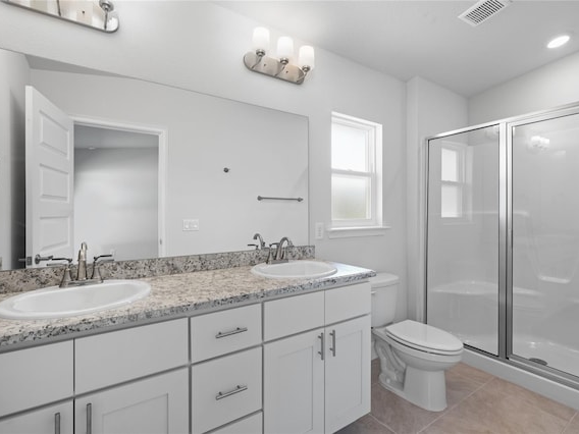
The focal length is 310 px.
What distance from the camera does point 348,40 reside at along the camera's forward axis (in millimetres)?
2196

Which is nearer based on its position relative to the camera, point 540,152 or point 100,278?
point 100,278

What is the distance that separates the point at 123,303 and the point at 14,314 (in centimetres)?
31

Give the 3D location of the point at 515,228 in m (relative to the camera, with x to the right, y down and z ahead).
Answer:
(1.69, 0.09, 2.26)

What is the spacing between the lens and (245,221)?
6.34ft

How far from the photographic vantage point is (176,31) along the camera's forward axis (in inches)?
67.8

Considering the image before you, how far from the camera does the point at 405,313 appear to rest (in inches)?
112

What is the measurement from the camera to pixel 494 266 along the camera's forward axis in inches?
93.6

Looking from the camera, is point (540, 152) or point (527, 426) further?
point (540, 152)

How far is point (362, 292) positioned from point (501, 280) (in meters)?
1.38

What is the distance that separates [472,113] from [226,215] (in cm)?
291

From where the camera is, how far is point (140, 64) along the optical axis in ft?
5.37

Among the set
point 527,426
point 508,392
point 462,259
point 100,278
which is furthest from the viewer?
point 462,259

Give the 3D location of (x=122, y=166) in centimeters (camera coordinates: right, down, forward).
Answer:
(-83, -25, 156)

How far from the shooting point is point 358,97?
2.50 meters

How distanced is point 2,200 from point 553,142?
3190 mm

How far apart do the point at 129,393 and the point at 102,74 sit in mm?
1432

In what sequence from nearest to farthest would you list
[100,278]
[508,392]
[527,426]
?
[100,278]
[527,426]
[508,392]

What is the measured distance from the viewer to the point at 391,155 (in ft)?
8.98

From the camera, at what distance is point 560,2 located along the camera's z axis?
1.85 metres

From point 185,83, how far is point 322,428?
1.97m

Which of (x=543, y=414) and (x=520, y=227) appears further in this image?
(x=520, y=227)

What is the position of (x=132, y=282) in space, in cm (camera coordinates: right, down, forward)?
(-71, 30, 141)
